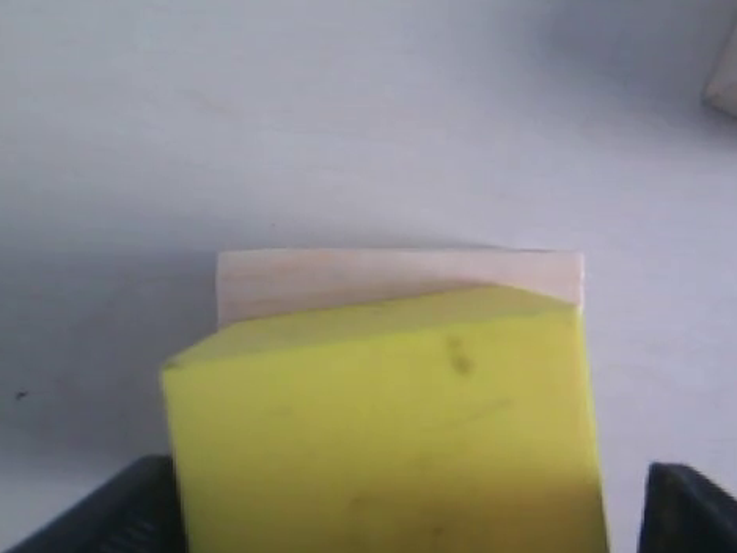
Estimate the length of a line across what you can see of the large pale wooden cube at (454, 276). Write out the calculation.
Actual size ≈ 8.0 cm
Endpoints: (215, 289), (584, 269)
Apparent size = √((584 - 215)² + (289 - 269)²) = 370 px
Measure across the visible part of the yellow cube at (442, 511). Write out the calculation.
Actual size ≈ 5.8 cm
Endpoints: (191, 545), (599, 490)
Apparent size = √((599 - 191)² + (545 - 490)²) = 412 px
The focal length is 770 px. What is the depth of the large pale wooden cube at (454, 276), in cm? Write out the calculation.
Distance = focal length × actual size / apparent size = 770 × 8.0 / 370 = 16.6 cm
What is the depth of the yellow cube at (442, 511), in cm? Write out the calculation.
Distance = focal length × actual size / apparent size = 770 × 5.8 / 412 = 10.8 cm
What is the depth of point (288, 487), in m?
0.109
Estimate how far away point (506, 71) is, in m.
0.241
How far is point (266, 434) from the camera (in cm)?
10.8
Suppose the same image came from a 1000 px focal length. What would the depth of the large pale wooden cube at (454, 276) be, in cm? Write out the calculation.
Distance = focal length × actual size / apparent size = 1000 × 8.0 / 370 = 21.6 cm
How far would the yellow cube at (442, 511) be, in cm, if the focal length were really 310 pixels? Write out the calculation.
Distance = focal length × actual size / apparent size = 310 × 5.8 / 412 = 4.4 cm
